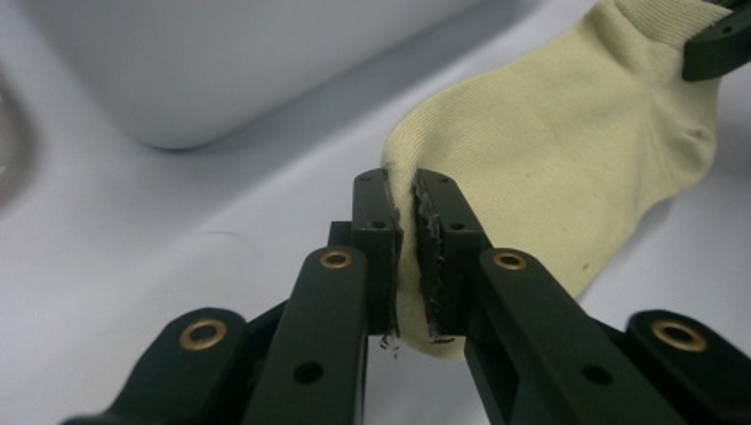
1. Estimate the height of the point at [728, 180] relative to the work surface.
0 millimeters
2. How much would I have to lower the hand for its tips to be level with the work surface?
45 millimeters
